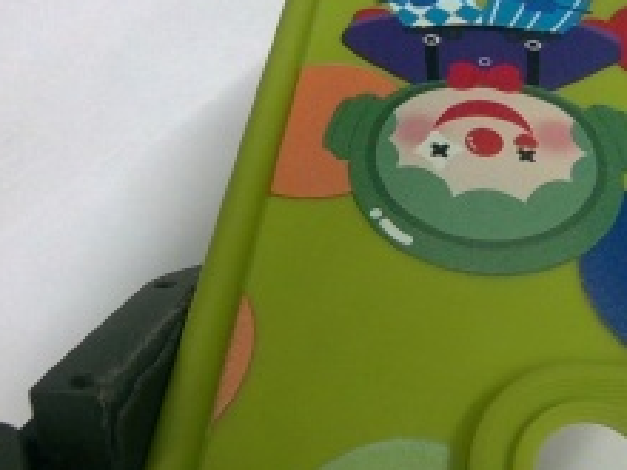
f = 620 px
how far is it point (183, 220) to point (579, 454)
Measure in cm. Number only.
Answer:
11.9
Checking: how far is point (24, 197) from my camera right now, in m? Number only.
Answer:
0.183
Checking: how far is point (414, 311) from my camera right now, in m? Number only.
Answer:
0.069
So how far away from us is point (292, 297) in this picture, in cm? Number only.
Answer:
7.4
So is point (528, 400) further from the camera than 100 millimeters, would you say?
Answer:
no
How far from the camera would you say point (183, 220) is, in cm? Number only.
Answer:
17.6
